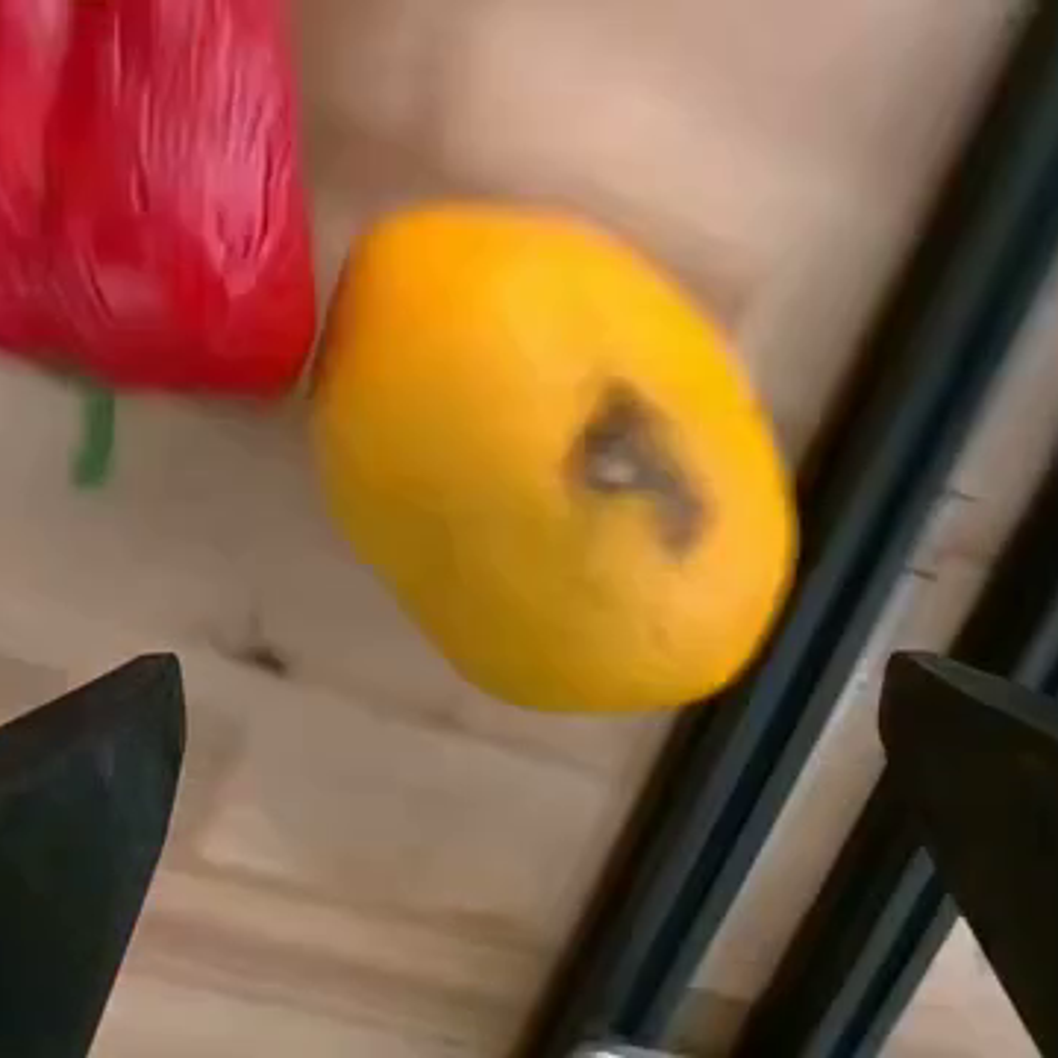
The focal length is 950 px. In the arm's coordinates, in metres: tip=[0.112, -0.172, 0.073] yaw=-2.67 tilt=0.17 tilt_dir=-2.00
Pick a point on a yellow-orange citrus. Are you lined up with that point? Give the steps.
Yellow-orange citrus: at (553, 454)
Going straight down, the gripper lands at: (505, 608)
Offset right in the picture ≈ 0.006 m
Offset up in the picture ≈ 0.023 m
Picture right, in the arm's axes = (cos(yaw), sin(yaw)) = (cos(-2.67), sin(-2.67)) = (-0.891, -0.454)
Picture up, in the arm's axes = (-sin(yaw), cos(yaw)) = (0.454, -0.891)
Move = offset right × picture right + offset up × picture up = 0.006 × (-0.891, -0.454) + 0.023 × (0.454, -0.891) = (0.005, -0.023) m
Target = tip + move = (0.112, -0.172) + (0.005, -0.023) = (0.117, -0.195) m
Distance to move = √(0.005² + (-0.023)²) = 0.024 m
Lined up (within 0.02 m)? 0.024 ≥ 0.02, so no
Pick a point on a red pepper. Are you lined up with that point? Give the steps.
Red pepper: at (77, 189)
Going straight down, the gripper lands at: (505, 608)
Offset right in the picture ≈ -0.053 m
Offset up in the picture ≈ 0.056 m
Picture right, in the arm's axes = (cos(yaw), sin(yaw)) = (cos(-2.67), sin(-2.67)) = (-0.891, -0.454)
Picture up, in the arm's axes = (-sin(yaw), cos(yaw)) = (0.454, -0.891)
Move = offset right × picture right + offset up × picture up = -0.053 × (-0.891, -0.454) + 0.056 × (0.454, -0.891) = (0.073, -0.026) m
Target = tip + move = (0.112, -0.172) + (0.073, -0.026) = (0.185, -0.198) m
Distance to move = √(0.073² + (-0.026)²) = 0.077 m
Lined up (within 0.02 m)? 0.077 ≥ 0.02, so no
